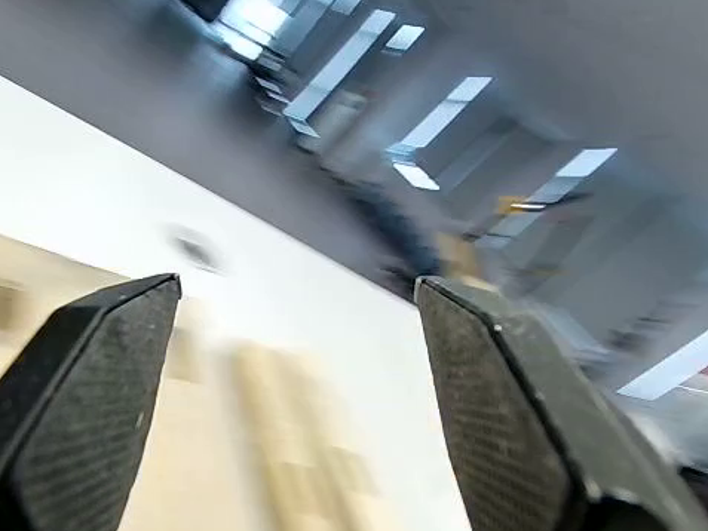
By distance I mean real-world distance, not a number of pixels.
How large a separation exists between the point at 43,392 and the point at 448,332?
64 millimetres

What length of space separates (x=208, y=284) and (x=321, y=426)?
148 mm

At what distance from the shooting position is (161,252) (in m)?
0.340

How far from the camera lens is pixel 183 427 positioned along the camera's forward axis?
0.199m

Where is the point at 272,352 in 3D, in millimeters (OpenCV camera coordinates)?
(-59, 62, 318)

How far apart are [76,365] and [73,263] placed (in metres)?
0.195

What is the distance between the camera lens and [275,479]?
24.2 cm

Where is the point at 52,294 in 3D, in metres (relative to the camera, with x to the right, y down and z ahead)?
(-0.139, 0.013, 0.195)

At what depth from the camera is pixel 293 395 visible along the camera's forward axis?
0.304 meters

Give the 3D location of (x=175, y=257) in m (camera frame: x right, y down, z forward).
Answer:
(-0.145, -0.007, 0.354)

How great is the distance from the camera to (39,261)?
0.203 metres

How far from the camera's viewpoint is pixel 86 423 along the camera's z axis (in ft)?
0.197

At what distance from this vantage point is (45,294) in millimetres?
192

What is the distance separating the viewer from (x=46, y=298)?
0.191 m

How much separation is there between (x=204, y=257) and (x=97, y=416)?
1.121 feet

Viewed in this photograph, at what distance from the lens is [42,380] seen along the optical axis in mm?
54
